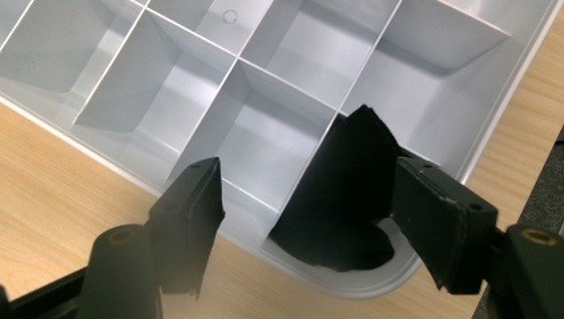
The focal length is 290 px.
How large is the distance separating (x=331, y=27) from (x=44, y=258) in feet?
0.88

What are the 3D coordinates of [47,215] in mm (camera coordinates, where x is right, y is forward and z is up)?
(-173, 211, -42)

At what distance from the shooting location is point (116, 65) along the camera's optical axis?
0.16m

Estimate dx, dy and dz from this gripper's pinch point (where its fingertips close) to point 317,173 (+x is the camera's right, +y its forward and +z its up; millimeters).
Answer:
(10, 42, -1)

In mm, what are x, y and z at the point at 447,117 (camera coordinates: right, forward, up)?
(99, 171, 25)

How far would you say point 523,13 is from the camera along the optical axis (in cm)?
14.9

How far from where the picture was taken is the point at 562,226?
33.52 inches

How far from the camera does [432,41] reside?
18.4 cm

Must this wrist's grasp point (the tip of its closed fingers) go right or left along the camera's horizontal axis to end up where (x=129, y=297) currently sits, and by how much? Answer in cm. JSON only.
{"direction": "left", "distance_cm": 3.5}

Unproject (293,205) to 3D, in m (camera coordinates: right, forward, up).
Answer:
(0.006, 0.153, -0.025)

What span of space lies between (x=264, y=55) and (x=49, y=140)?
0.569 feet

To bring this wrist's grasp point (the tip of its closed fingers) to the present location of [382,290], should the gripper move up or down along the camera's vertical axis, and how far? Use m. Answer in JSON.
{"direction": "down", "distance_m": 0.049}

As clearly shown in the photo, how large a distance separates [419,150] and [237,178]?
0.404ft

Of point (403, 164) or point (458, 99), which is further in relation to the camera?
point (458, 99)

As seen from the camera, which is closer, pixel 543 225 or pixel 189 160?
pixel 189 160

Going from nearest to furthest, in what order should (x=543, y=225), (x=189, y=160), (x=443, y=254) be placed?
(x=443, y=254)
(x=189, y=160)
(x=543, y=225)

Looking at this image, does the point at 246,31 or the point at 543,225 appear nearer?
the point at 246,31

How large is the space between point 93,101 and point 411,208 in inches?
6.68

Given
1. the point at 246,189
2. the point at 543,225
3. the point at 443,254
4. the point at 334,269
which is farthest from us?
the point at 543,225

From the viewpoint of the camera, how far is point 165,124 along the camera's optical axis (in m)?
0.21

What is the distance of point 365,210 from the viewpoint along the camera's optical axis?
0.16 m

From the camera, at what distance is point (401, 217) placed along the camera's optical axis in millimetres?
92

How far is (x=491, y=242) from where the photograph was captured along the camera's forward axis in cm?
6.6

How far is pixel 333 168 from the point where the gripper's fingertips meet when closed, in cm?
4.5

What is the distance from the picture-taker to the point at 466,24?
0.16m

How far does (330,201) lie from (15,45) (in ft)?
0.67

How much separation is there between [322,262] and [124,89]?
0.15 metres
